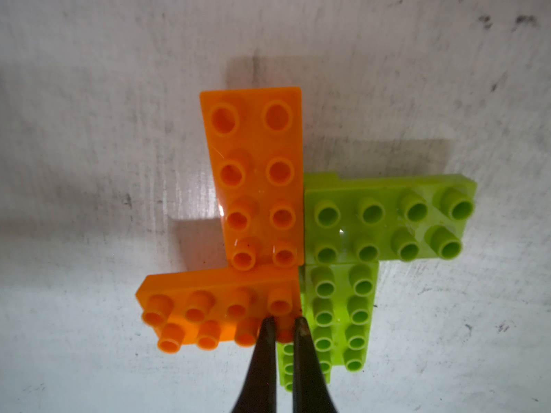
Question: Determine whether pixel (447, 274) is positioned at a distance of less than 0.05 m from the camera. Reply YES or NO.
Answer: NO.

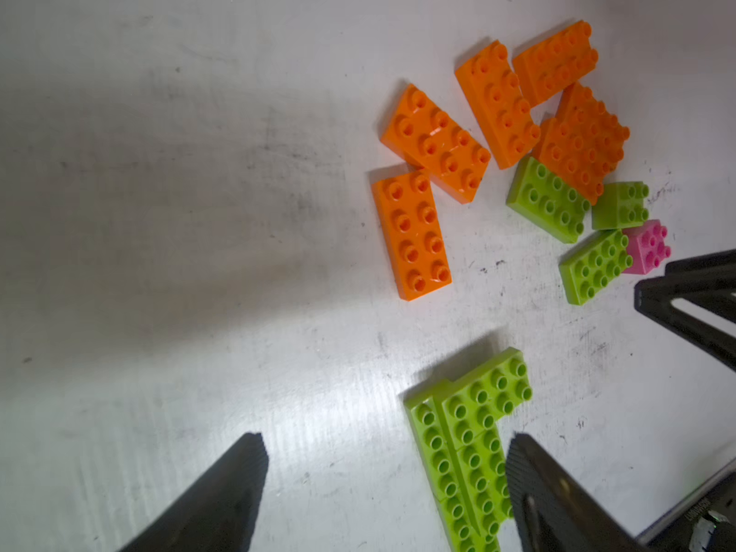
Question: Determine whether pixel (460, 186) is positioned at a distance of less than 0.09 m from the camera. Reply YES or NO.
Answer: NO.

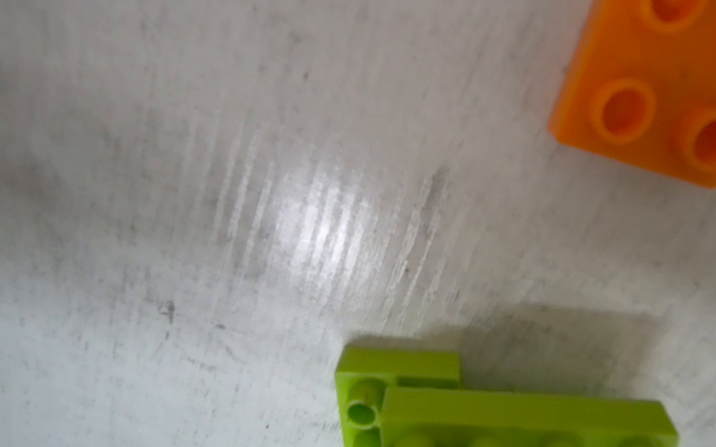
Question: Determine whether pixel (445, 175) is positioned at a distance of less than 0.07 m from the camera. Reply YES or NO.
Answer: NO.

